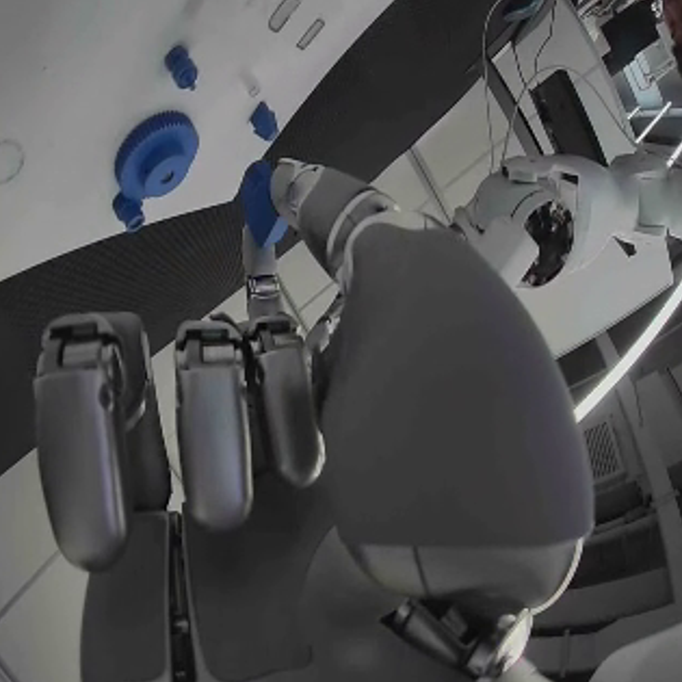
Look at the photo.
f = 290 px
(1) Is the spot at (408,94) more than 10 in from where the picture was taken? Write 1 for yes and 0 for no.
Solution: 1
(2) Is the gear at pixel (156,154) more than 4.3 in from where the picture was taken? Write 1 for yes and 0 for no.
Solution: 1
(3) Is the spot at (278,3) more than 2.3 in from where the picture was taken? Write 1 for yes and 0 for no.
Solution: 1
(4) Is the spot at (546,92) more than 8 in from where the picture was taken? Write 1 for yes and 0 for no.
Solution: 1
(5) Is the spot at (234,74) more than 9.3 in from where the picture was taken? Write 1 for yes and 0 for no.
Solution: 0
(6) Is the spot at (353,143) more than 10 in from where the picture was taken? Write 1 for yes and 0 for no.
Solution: 1
